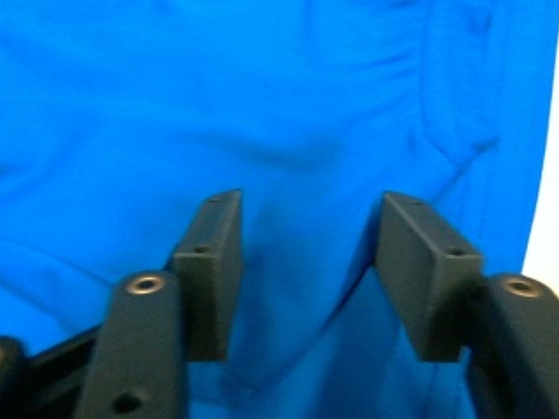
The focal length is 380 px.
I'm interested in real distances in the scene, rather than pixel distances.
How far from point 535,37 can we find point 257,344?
0.144 metres

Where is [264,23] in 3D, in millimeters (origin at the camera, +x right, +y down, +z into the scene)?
(-6, -70, 143)

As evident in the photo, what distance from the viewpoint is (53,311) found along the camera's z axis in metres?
0.096

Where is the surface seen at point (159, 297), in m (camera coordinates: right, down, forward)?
(-0.021, 0.015, 0.066)

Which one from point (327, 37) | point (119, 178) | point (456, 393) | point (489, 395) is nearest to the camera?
point (489, 395)

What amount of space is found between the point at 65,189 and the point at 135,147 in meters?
0.023

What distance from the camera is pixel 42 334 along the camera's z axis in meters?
0.095

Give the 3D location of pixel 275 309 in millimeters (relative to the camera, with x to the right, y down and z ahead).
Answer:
(-1, 25, 95)

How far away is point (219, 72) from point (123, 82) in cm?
3.5

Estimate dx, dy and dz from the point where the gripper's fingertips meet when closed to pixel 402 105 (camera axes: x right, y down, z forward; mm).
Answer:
(31, -41, 9)

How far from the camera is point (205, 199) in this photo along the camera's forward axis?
0.099 meters

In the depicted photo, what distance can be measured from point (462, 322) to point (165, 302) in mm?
56

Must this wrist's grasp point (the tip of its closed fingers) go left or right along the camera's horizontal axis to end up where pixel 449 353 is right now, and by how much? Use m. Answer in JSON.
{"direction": "right", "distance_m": 0.026}

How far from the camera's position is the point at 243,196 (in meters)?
0.108

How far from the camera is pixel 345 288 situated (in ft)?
0.316

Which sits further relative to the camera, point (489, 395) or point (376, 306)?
point (376, 306)

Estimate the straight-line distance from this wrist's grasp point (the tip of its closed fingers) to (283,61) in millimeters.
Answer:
66

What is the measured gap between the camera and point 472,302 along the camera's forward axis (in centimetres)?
6.9

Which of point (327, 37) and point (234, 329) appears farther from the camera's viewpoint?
point (327, 37)

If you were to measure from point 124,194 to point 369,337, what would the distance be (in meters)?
0.077

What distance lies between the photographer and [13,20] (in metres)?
0.136

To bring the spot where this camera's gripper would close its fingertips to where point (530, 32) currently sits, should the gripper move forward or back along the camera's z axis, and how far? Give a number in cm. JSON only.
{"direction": "forward", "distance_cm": 2.4}

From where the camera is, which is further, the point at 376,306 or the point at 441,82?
the point at 441,82

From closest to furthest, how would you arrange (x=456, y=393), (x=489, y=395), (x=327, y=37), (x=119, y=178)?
(x=489, y=395)
(x=456, y=393)
(x=119, y=178)
(x=327, y=37)

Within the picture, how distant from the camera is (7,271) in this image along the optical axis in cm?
10.0

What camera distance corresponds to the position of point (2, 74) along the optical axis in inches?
5.11

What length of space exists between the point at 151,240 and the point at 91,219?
0.059 feet
